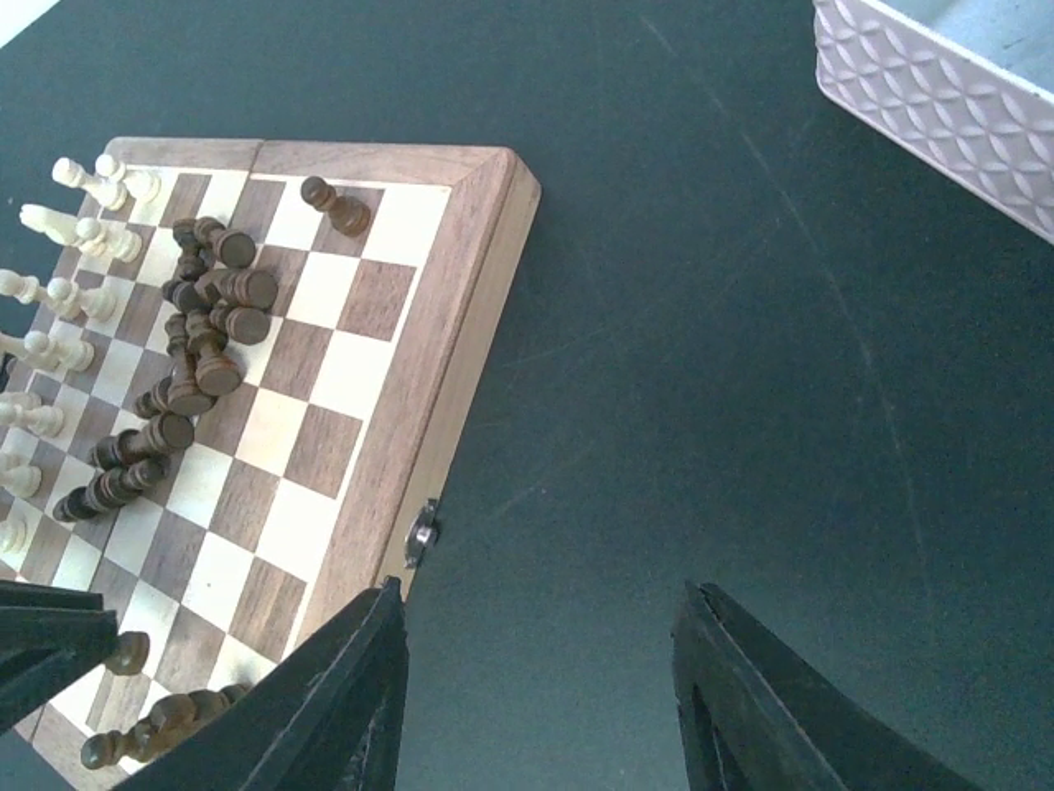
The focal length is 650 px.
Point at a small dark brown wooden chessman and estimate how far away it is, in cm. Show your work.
Pixel: (349, 215)
Edges: (301, 188), (367, 226)
Apparent size = sqrt((367 - 301)^2 + (226 - 188)^2) = 76 px
Real size ≈ 2.9 cm
Depth = focal length * real size / apparent size = 650 * 2.9 / 76 = 24.8 cm
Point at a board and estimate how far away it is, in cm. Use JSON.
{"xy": [284, 514], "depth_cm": 24.3}
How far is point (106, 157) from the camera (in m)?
0.317
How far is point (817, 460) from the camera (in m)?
0.189
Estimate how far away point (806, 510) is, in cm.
18.7
